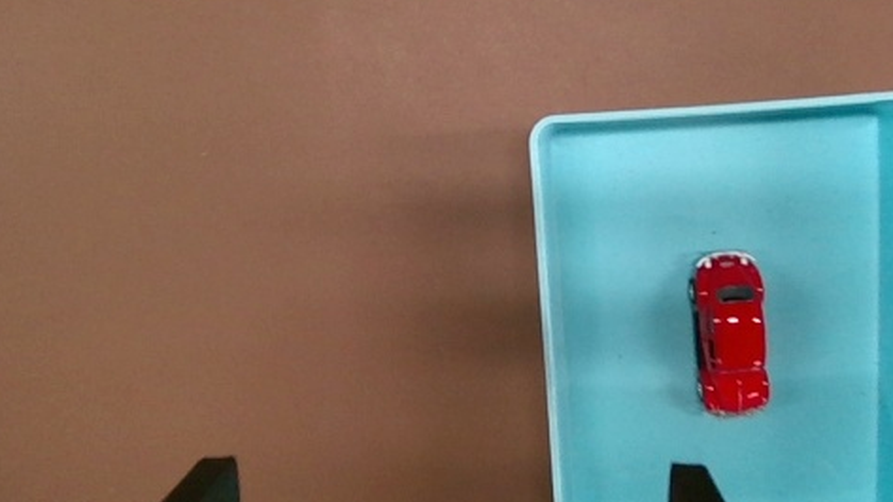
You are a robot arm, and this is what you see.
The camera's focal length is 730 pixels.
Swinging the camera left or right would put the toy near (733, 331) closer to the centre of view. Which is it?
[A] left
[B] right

B

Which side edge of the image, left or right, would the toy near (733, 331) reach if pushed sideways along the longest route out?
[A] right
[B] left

B

